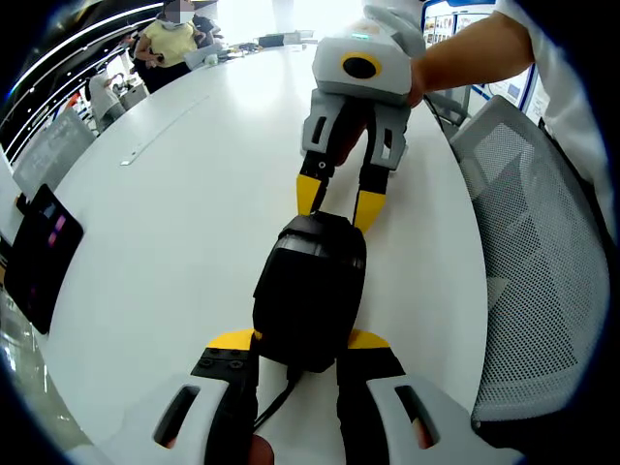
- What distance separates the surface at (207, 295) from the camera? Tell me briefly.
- Looks like 16.3cm.
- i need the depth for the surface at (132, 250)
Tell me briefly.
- The surface at (132, 250) sits about 18.6cm away.
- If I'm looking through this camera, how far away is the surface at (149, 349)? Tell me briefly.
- 13.1cm.
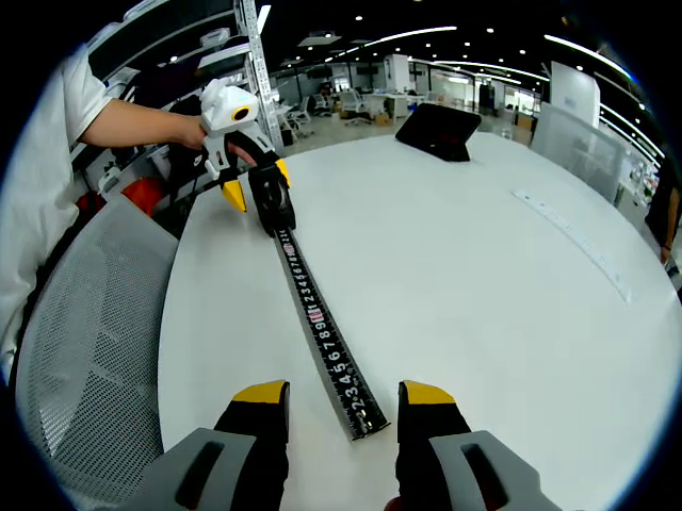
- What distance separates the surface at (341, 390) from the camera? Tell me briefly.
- Looks like 13.7cm.
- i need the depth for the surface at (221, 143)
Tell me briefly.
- The surface at (221, 143) sits about 25.9cm away.
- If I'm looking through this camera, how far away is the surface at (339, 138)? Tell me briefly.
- 316.1cm.
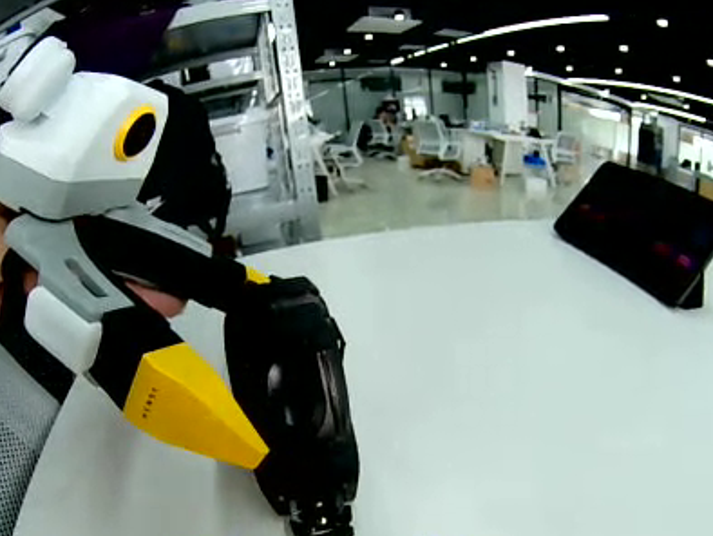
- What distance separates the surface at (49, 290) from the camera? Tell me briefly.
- Looks like 9.5cm.
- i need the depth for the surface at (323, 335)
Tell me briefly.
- The surface at (323, 335) sits about 15.3cm away.
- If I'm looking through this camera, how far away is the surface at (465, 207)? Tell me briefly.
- 344.9cm.
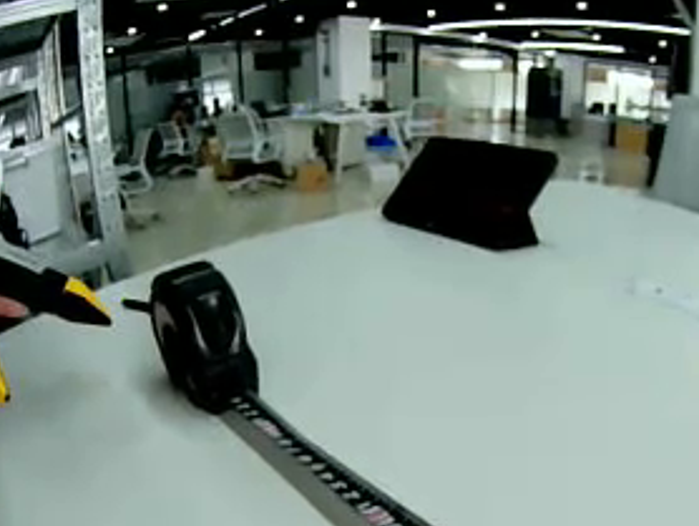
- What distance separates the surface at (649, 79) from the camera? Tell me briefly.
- Looks like 512.6cm.
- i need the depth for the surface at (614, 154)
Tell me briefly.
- The surface at (614, 154) sits about 505.1cm away.
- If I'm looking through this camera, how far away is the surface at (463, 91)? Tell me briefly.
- 566.3cm.
